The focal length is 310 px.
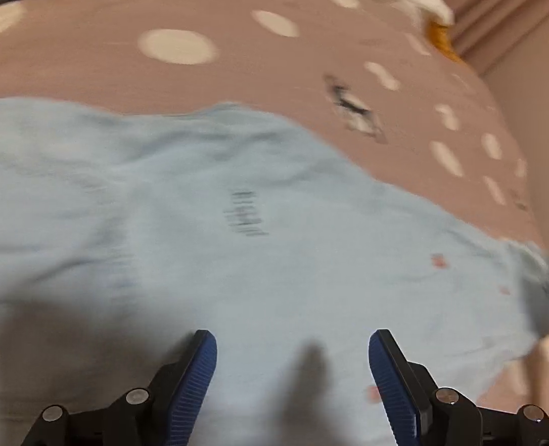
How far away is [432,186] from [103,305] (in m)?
0.352

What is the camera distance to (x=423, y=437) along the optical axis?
2.28 inches

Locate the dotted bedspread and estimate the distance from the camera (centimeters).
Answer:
(196, 76), 22.3 centimeters

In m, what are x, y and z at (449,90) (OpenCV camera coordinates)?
(0.363, -0.294, 0.548)

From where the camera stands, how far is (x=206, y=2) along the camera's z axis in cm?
30.3

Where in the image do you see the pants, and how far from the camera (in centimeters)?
(146,238), 13.0 centimeters

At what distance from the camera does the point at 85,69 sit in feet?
0.566

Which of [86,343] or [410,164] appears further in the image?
[410,164]

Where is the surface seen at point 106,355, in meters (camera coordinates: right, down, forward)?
(-0.067, 0.049, 0.101)

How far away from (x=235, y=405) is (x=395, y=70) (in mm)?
551

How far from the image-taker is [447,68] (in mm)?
572

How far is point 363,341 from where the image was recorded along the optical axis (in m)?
0.161

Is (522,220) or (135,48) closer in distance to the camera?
(135,48)

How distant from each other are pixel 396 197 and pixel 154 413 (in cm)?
22.8

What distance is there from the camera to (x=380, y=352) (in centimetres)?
9.8

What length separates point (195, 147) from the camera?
0.533 ft

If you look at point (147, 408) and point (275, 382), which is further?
point (275, 382)

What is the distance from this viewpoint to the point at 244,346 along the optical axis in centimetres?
13.0

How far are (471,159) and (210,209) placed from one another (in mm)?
554
